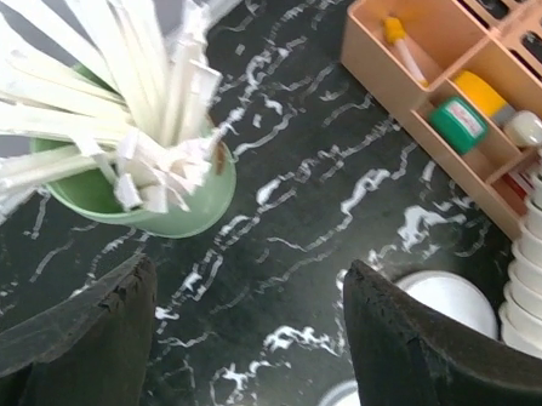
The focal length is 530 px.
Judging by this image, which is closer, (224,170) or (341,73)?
(224,170)

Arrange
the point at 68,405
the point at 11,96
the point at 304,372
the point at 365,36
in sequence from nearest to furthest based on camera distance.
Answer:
the point at 68,405
the point at 11,96
the point at 365,36
the point at 304,372

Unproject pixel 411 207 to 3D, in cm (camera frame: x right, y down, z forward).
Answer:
(12.0, 0.4, 45.1)

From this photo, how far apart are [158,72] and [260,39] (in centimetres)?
19.7

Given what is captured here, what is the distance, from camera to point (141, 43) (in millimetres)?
287

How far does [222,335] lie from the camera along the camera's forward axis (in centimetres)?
44.6

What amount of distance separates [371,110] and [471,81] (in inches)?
3.46

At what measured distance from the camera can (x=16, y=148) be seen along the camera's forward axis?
1.537ft

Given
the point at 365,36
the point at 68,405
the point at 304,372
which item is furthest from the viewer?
the point at 304,372

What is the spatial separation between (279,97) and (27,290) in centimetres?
28.4

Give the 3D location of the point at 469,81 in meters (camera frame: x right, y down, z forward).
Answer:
(0.152, -0.093, 0.406)

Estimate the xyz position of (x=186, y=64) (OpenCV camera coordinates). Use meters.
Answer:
(-0.042, -0.069, 0.260)

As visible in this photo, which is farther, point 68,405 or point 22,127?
point 22,127

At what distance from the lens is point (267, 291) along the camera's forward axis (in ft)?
1.471

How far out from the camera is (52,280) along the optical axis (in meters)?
0.460

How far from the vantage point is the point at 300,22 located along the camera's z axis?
478 mm

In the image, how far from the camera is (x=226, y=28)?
1.580ft

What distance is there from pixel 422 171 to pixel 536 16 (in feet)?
0.556

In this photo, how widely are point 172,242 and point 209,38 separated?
190mm

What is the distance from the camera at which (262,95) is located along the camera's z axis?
47.1 centimetres

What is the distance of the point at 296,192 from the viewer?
1.505 ft

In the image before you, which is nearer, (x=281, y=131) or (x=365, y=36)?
(x=365, y=36)

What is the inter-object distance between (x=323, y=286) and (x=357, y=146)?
125mm
